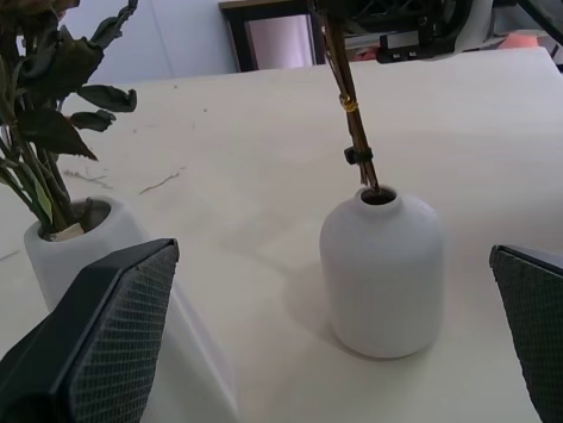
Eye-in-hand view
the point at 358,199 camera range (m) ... 0.25
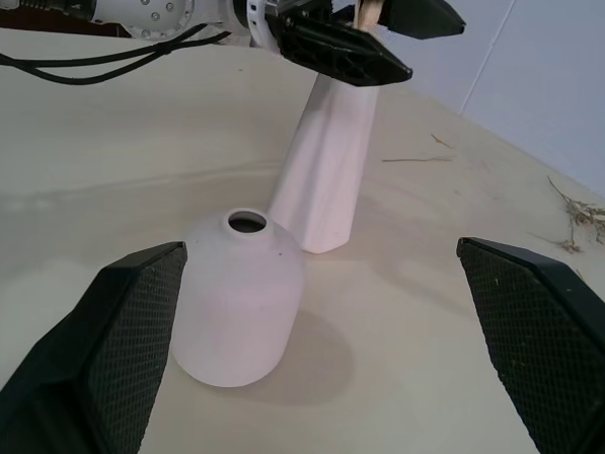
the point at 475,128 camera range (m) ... 0.74
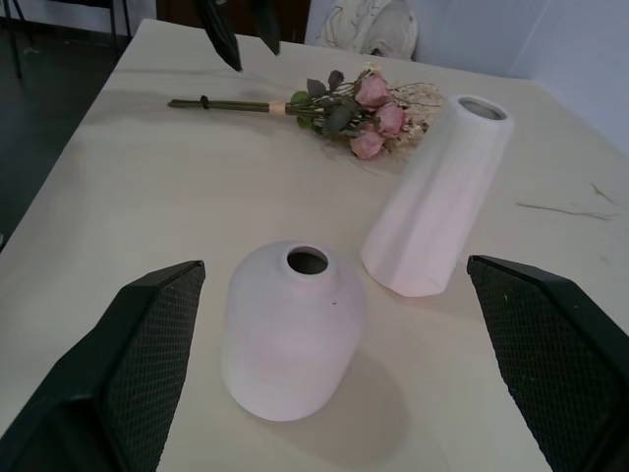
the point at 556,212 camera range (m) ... 0.44
